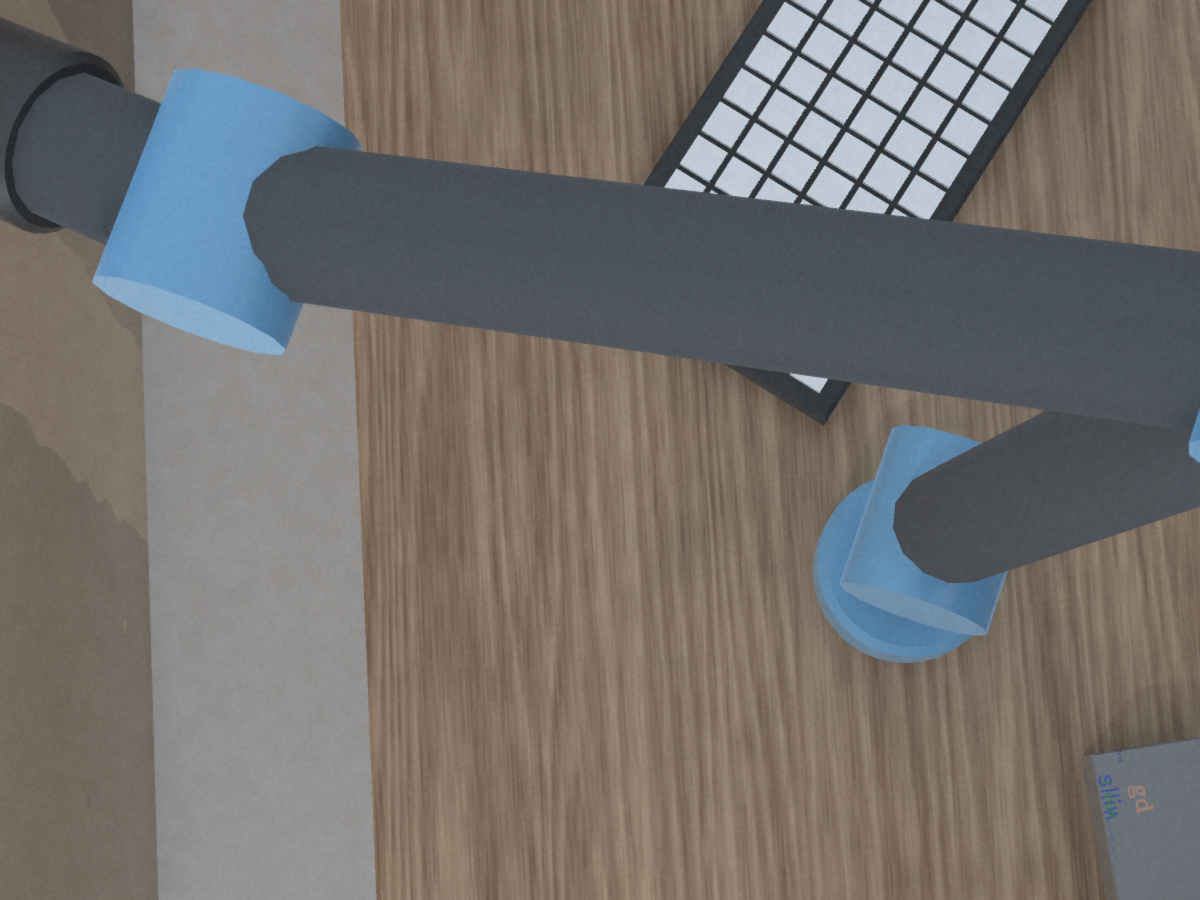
Can you tell how far the spot at (x=965, y=297) is from the camera? I need it in metres. Roughly is fine. Answer: 0.8
camera to the spot at (x=81, y=241) distance pls
I need it in metres. Roughly is fine. Answer: 2.0
Where along the depth axis is the spot at (x=740, y=271), counting from the camera? I need it in metres. Roughly is fine. Answer: 0.8
